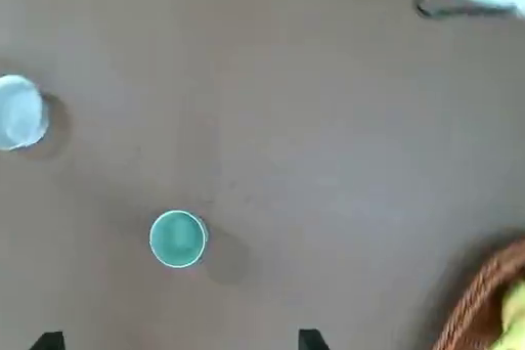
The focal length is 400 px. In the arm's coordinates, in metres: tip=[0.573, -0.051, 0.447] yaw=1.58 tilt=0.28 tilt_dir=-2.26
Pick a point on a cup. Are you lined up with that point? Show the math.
Cup: at (177, 237)
Where the gripper would land: (267, 248)
Offset right in the image ~ -0.132 m
Offset up in the image ~ 0.016 m
Image right, in the arm's axes = (cos(yaw), sin(yaw)) = (cos(1.58), sin(1.58)) = (-0.009, 1.000)
Image up, in the arm's axes = (-sin(yaw), cos(yaw)) = (-1.000, -0.009)
Move = offset right * image right + offset up * image up = -0.132 * (-0.009, 1.000) + 0.016 * (-1.000, -0.009) = (-0.015, -0.132) m
Goal = tip + move = (0.573, -0.051) + (-0.015, -0.132) = (0.558, -0.183) m
Distance to move = sqrt((-0.015)**2 + (-0.132)**2) = 0.133 m
Lined up (within 0.02 m)? 0.133 >= 0.02, so no
